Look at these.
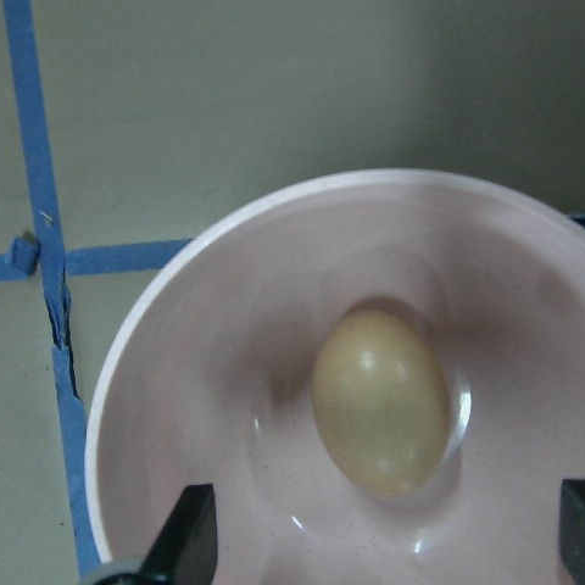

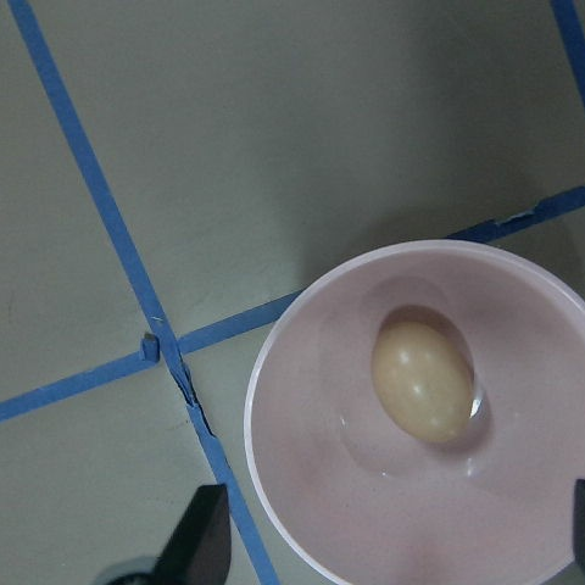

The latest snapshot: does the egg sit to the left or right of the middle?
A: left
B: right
B
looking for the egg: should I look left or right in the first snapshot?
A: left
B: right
B
